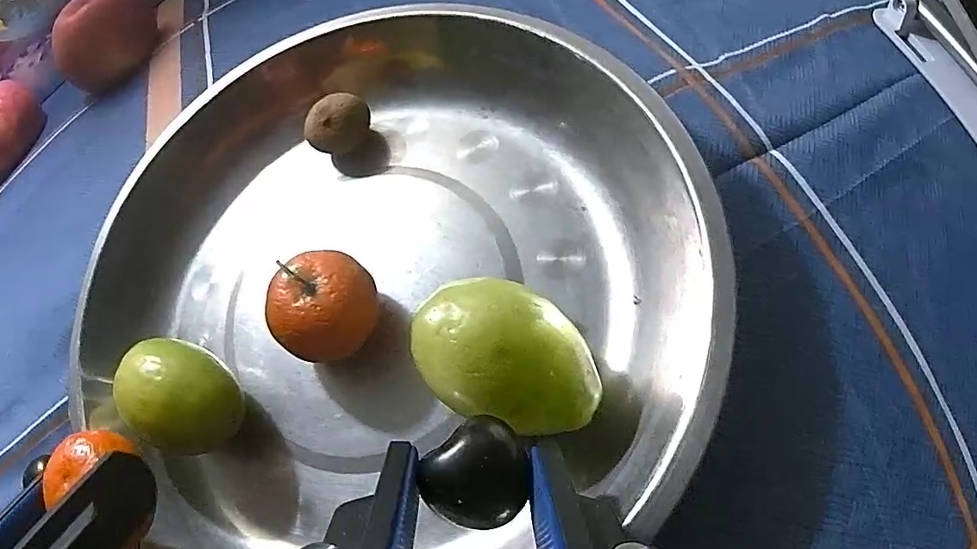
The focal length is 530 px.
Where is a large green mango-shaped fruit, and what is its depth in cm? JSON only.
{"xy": [504, 354], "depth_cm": 12.9}
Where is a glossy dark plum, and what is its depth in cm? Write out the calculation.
Position in the image: (474, 483)
Endpoints: (436, 513), (524, 442)
Span in pixels = √((524 − 436)² + (513 − 442)²) = 113 px
Real span ≈ 2.6 cm
Distance from the camera = focal length × real span ÷ span in pixels = 530 × 2.6 ÷ 113 = 12.2 cm
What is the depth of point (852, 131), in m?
0.161
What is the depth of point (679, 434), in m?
0.115
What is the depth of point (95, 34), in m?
0.238
